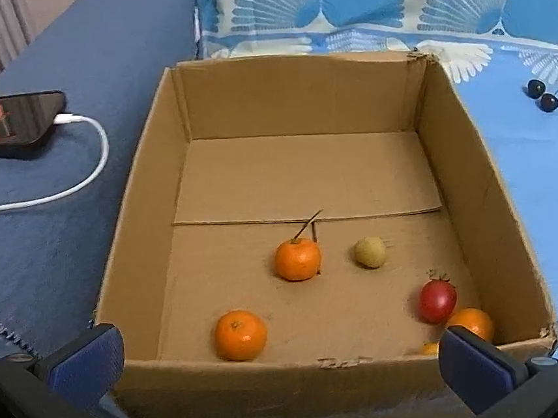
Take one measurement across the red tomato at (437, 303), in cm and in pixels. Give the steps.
Real size ≈ 3.5 cm
Opposite edges: (437, 278), (437, 323)
Size in the image = 323 - 278 = 45 px
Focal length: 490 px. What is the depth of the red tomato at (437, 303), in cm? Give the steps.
Depth = focal length * real size / size in the image = 490 * 3.5 / 45 = 38.1 cm
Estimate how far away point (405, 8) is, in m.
0.705
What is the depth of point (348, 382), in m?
0.263
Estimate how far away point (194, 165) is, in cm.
52.3
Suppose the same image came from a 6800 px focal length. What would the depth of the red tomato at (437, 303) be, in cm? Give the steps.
Depth = focal length * real size / size in the image = 6800 * 3.5 / 45 = 528.9 cm
